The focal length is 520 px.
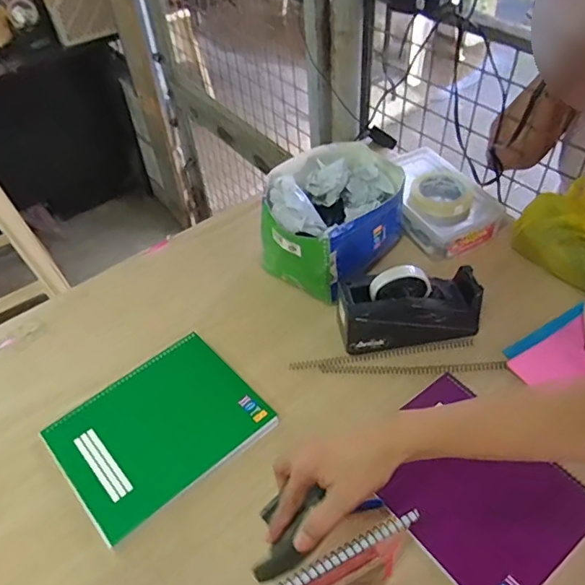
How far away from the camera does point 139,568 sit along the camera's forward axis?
0.580 meters

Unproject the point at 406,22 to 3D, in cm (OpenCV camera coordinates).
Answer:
(22.3, -52.6, 102.9)

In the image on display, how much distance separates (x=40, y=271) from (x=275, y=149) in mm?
1200

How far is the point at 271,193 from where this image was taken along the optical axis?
2.893 ft

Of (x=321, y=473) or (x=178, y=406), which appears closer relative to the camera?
(x=321, y=473)

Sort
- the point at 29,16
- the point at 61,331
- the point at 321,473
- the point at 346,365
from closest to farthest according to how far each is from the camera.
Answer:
the point at 321,473
the point at 346,365
the point at 61,331
the point at 29,16

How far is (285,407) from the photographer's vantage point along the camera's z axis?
0.726m

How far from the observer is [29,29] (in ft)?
6.811

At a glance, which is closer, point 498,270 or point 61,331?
point 61,331

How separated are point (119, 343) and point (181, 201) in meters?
1.920

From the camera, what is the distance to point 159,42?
203.7 cm

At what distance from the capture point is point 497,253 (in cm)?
95.5

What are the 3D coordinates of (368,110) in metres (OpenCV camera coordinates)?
(0.182, -0.431, 1.247)

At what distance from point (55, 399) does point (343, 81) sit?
2.792 ft

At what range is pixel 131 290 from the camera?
884 millimetres

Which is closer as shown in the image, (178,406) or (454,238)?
(178,406)

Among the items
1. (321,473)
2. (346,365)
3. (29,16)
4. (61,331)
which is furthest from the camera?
(29,16)

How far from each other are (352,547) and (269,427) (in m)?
0.325

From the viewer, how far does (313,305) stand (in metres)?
0.856

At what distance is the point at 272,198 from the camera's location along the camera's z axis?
2.881 ft

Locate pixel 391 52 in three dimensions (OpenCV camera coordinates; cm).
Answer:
(20.9, -50.2, 110.3)

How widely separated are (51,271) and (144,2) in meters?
1.117

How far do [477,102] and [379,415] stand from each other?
644mm
